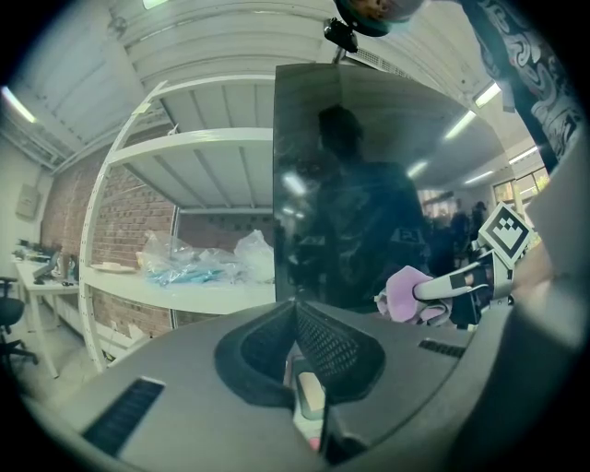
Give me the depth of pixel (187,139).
Maybe 313 millimeters.
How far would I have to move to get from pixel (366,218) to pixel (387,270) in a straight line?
108 millimeters or so.
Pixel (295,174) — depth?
About 246 millimeters from the camera.
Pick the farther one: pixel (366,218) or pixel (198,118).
That would be pixel (198,118).
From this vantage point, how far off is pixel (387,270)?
About 231 millimeters from the camera.
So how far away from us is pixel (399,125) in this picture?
Roughly 256 millimeters.
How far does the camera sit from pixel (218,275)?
I'd estimate 289 millimeters.
